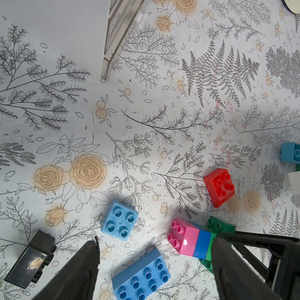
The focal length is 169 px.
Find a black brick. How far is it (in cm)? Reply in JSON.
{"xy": [31, 259], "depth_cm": 14.9}
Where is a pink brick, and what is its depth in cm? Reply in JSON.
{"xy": [182, 237], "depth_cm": 20.5}
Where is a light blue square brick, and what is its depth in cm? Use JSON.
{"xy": [120, 221], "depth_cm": 18.9}
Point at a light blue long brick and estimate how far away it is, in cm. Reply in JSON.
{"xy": [141, 275], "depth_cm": 19.7}
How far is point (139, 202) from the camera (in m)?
0.218
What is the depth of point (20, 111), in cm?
17.5
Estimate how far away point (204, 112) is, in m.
0.254
